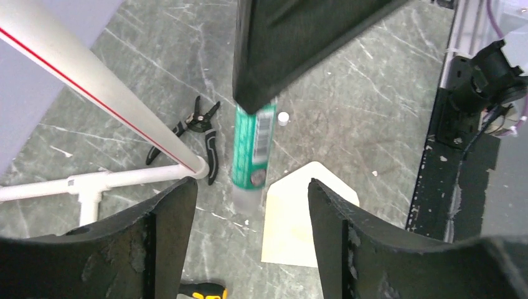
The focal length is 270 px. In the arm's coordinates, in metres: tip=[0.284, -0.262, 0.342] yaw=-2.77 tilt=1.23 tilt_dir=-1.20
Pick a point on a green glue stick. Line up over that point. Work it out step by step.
Green glue stick: at (253, 126)
Going straight down, the gripper lands at: (252, 182)
Offset right in the picture ≈ 0.003 m
Offset up in the picture ≈ 0.018 m
Picture right, in the arm's axes = (cos(yaw), sin(yaw)) = (cos(-2.77), sin(-2.77)) = (-0.932, -0.363)
Picture up, in the arm's axes = (-sin(yaw), cos(yaw)) = (0.363, -0.932)
Move = offset right * picture right + offset up * picture up = 0.003 * (-0.932, -0.363) + 0.018 * (0.363, -0.932) = (0.004, -0.018) m
Target = tip + move = (0.284, -0.262) + (0.004, -0.018) = (0.288, -0.280) m
Distance to move = sqrt(0.004^2 + (-0.018)^2) = 0.018 m
Lined up before the move (within 0.02 m)? 0.018 < 0.02, so yes
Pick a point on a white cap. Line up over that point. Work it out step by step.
White cap: at (282, 118)
Going straight down, the gripper lands at: (252, 182)
Offset right in the picture ≈ 0.035 m
Offset up in the picture ≈ 0.195 m
Picture right, in the arm's axes = (cos(yaw), sin(yaw)) = (cos(-2.77), sin(-2.77)) = (-0.932, -0.363)
Picture up, in the arm's axes = (-sin(yaw), cos(yaw)) = (0.363, -0.932)
Move = offset right * picture right + offset up * picture up = 0.035 * (-0.932, -0.363) + 0.195 * (0.363, -0.932) = (0.038, -0.194) m
Target = tip + move = (0.284, -0.262) + (0.038, -0.194) = (0.322, -0.456) m
Distance to move = sqrt(0.038^2 + (-0.194)^2) = 0.198 m
Lined up before the move (within 0.02 m)? 0.198 >= 0.02, so no
